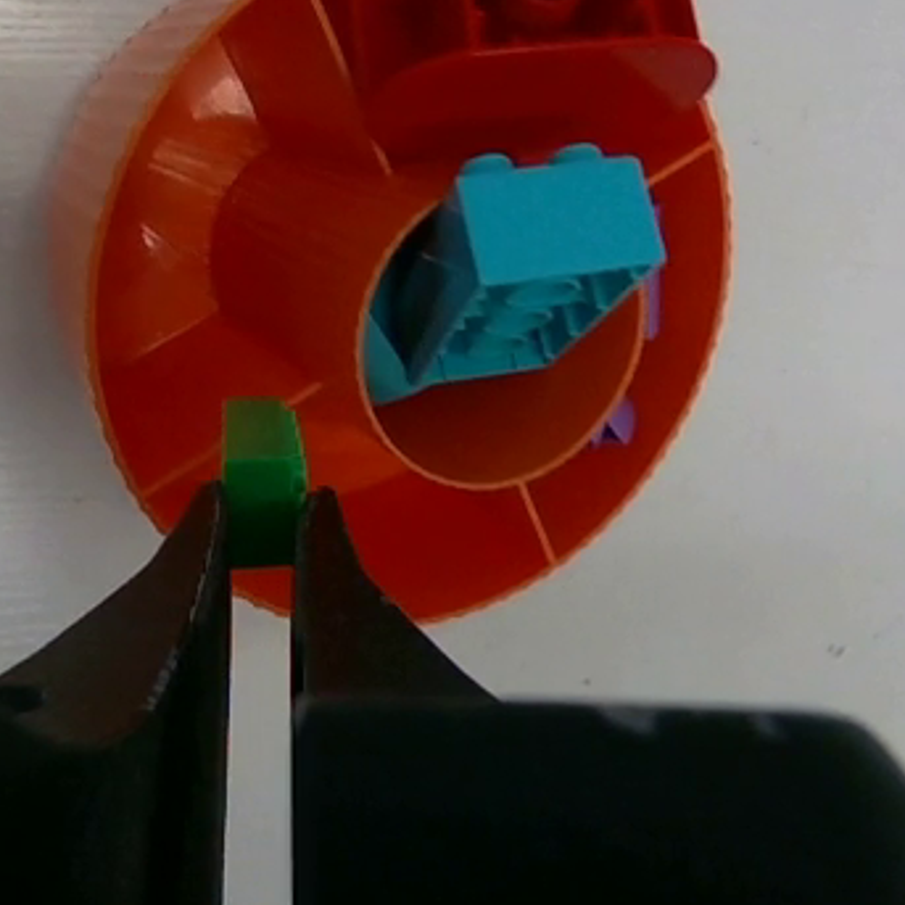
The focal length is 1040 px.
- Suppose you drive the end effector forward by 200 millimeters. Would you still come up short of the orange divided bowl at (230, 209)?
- no
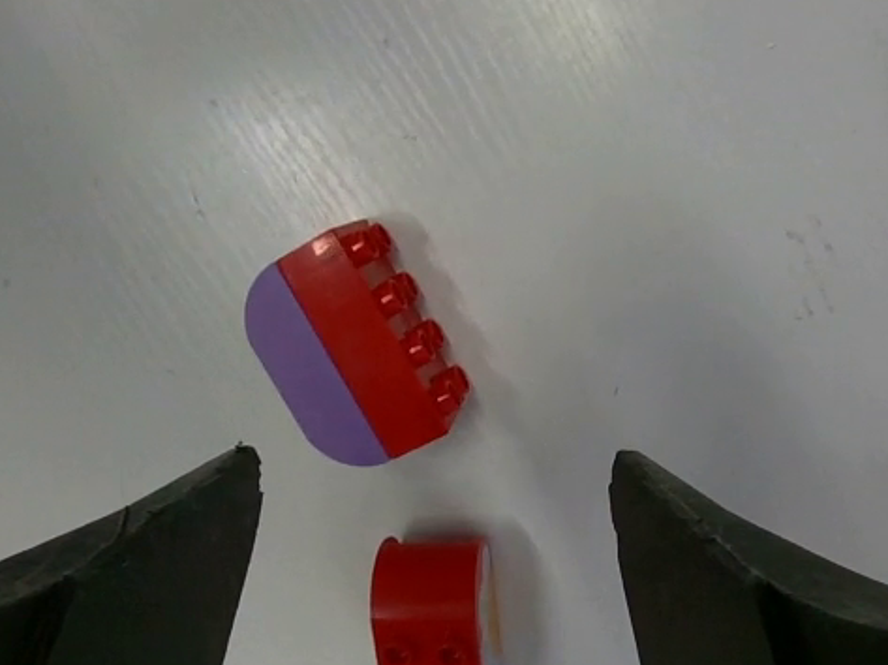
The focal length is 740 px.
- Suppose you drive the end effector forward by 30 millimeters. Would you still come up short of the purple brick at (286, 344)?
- yes
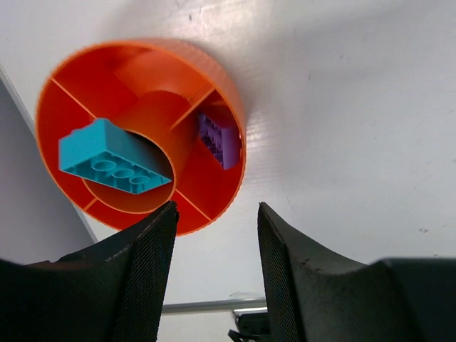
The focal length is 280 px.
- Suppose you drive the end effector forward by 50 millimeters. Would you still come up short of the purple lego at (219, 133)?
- yes
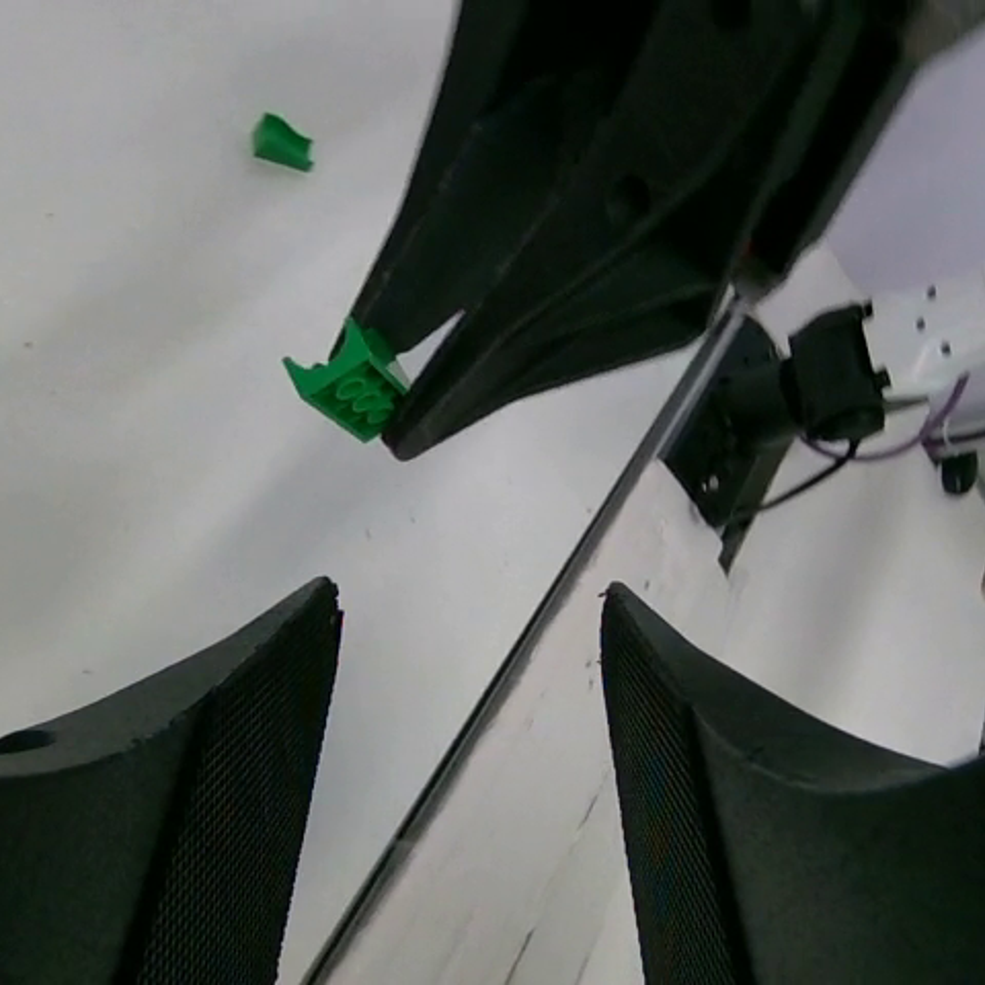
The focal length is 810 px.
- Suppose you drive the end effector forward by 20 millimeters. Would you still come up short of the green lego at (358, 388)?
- yes
